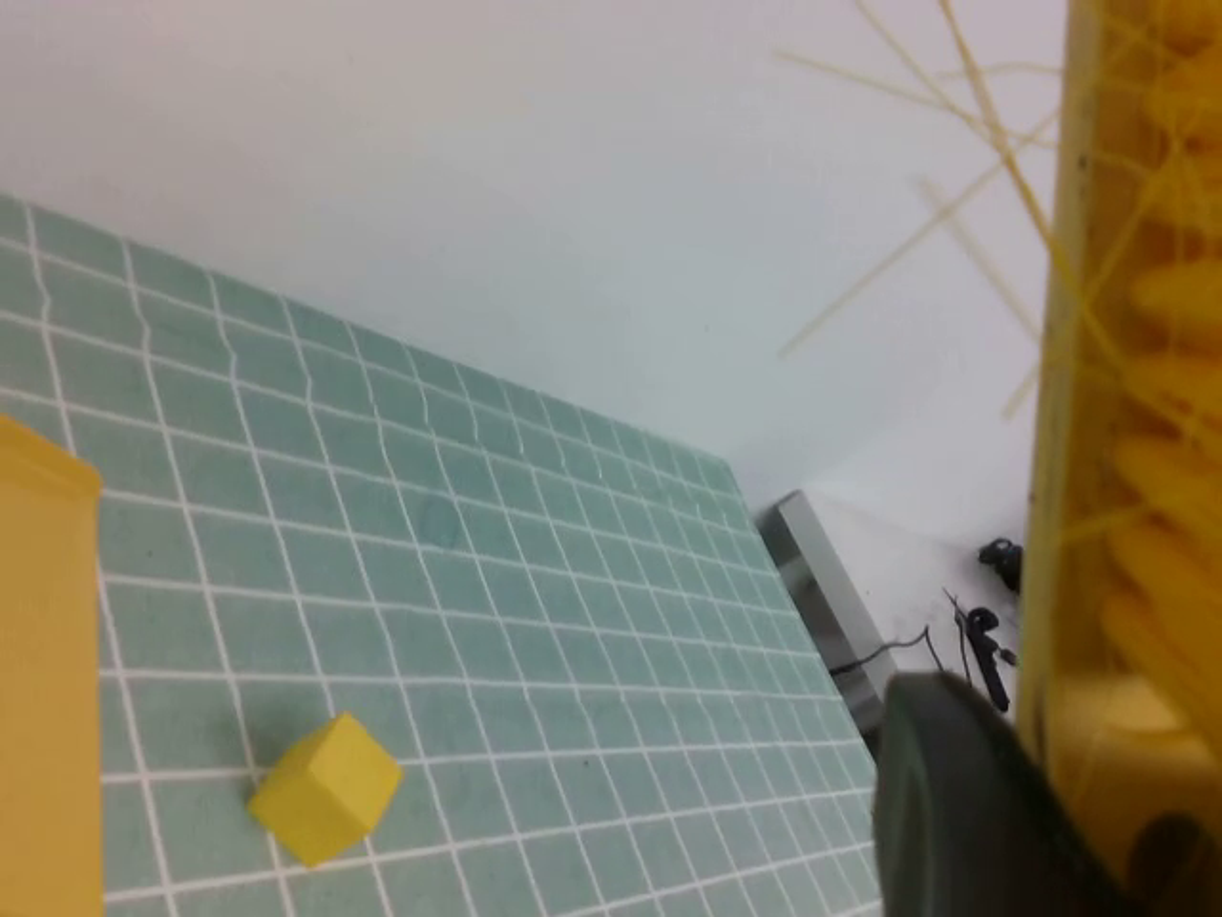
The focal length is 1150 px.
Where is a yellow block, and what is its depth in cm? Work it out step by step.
Position in the image: (329, 791)
Edges: (288, 752), (368, 831)
Span in pixels = √((368 - 288)² + (831 - 752)²) = 112 px
Real span ≈ 4.4 cm
Distance from the camera = focal length · real span / span in pixels = 1150 · 4.4 / 112 = 45.2 cm
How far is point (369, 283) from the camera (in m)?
0.667
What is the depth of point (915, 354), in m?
0.973
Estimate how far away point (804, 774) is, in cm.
83.6
